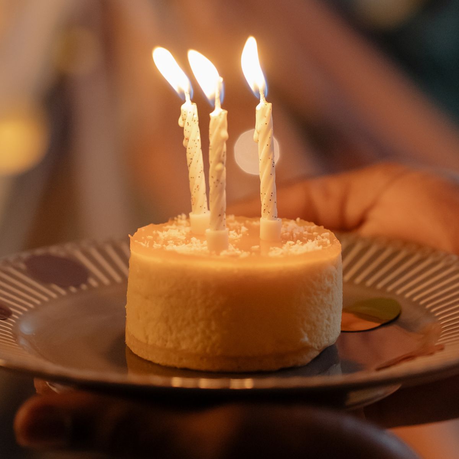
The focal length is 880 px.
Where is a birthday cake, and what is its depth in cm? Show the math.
Position in the image: (234, 296)
Endpoints: (127, 300), (340, 292)
Apparent span = sqrt((340 - 127)^2 + (300 - 292)^2) = 213 px
True span: about 7.9 cm
Depth = focal length * true span / apparent span = 880 * 7.9 / 213 = 32.6 cm
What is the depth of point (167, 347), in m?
0.33
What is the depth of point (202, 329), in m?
0.32
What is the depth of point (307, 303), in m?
0.33
